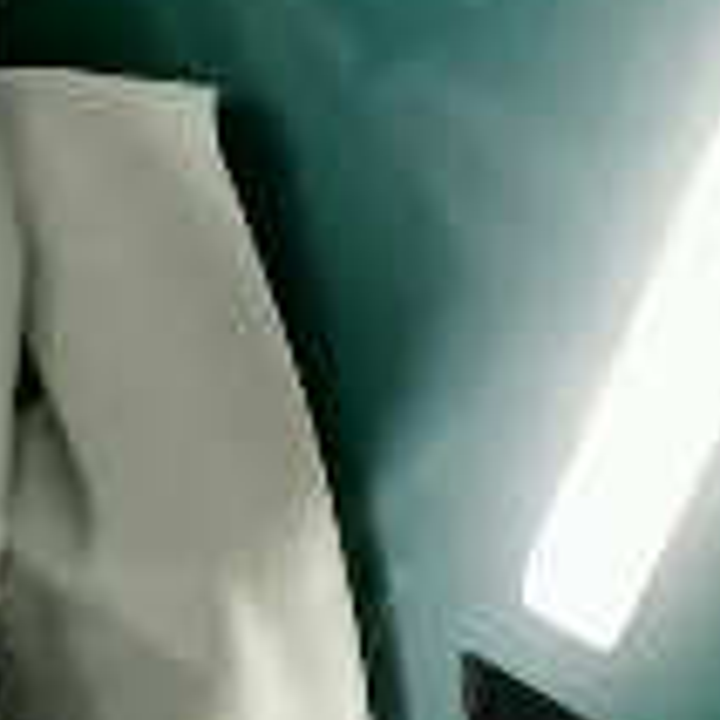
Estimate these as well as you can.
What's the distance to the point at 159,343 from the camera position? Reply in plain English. 26.0 centimetres from the camera.
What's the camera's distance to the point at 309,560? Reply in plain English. 25.5 centimetres from the camera.
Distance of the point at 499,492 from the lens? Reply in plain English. About 24.5 centimetres from the camera.
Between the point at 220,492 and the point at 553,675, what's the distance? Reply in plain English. 6.1 centimetres
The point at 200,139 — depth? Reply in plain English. Estimated at 25.1 centimetres.
